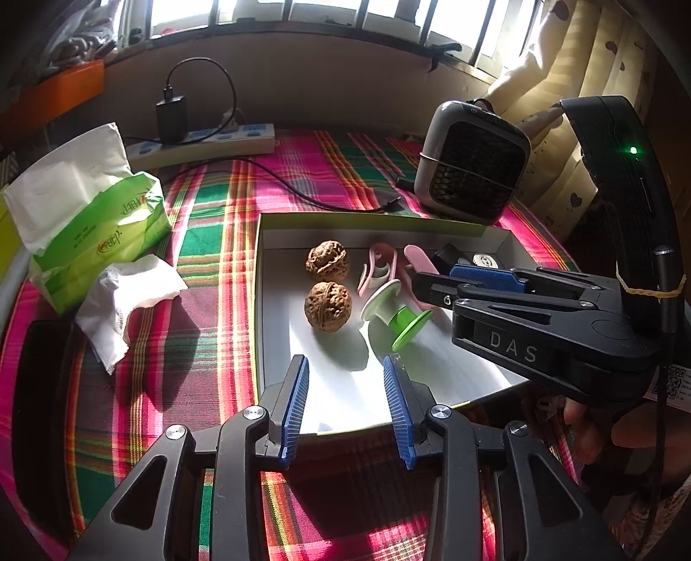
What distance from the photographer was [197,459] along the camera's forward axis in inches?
2.39

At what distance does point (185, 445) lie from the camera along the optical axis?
58 mm

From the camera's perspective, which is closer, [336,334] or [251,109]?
[336,334]

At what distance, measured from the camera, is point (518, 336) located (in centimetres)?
7.1

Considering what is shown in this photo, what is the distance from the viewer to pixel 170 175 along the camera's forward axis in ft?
0.859

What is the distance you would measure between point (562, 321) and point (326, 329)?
4.72 inches

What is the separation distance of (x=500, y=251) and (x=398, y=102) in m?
0.407

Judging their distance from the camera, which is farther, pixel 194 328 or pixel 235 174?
pixel 235 174

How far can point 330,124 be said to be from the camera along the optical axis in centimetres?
45.3

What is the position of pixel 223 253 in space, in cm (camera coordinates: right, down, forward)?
(-9.4, -3.1, 19.1)

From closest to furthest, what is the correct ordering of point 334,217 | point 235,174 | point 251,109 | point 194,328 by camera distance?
point 194,328
point 334,217
point 235,174
point 251,109

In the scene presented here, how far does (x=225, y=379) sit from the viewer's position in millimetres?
134

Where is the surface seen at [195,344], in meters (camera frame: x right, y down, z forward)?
(-0.091, 0.031, 0.142)

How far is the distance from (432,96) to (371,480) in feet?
2.102

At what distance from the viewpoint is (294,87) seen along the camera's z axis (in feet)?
1.245

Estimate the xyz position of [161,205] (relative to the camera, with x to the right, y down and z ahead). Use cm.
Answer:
(-15.1, -7.2, 17.3)

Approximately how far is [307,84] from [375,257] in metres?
0.420

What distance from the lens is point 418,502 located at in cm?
10.7

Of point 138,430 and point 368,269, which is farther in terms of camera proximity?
point 368,269

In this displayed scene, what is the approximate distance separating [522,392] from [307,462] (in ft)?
0.519

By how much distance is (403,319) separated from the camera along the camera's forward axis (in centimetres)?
14.9

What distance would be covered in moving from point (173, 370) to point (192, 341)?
0.073 feet

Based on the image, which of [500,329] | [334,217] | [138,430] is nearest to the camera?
[500,329]
